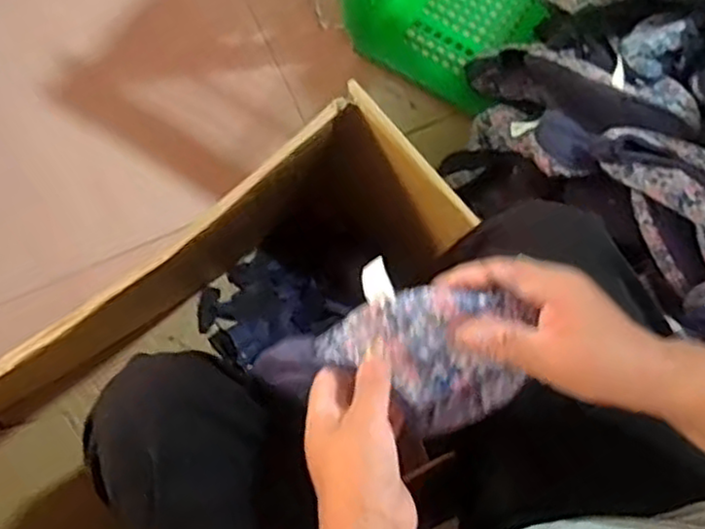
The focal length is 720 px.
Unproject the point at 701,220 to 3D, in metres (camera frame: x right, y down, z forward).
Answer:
(0.344, -0.043, 0.705)

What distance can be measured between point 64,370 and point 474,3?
78.3 cm

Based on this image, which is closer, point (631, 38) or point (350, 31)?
point (631, 38)

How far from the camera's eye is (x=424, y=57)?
3.498 ft

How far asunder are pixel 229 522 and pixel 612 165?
526 mm

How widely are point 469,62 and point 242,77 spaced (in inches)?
12.98

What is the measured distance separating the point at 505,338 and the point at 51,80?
89.8cm

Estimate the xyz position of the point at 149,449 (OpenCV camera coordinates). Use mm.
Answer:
(-142, 130, 507)

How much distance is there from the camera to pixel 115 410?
0.532m

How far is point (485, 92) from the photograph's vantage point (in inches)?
40.98

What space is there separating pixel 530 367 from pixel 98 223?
0.782m

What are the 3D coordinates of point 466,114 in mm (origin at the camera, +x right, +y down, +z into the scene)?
(164, -215, 1049)

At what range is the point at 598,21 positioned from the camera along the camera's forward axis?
3.069 ft

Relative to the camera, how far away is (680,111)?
75.0 centimetres

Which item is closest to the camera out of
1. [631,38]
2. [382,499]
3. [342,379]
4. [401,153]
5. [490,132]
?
[382,499]

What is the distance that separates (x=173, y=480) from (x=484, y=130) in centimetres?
63.4

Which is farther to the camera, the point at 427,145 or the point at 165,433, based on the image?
the point at 427,145

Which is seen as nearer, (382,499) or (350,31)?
(382,499)

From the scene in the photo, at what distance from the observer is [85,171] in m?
1.067

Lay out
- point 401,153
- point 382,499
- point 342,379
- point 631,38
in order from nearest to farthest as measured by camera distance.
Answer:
point 382,499, point 342,379, point 401,153, point 631,38

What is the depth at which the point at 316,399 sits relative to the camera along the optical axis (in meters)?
0.480

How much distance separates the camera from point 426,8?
1.088m

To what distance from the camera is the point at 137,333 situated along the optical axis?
991mm
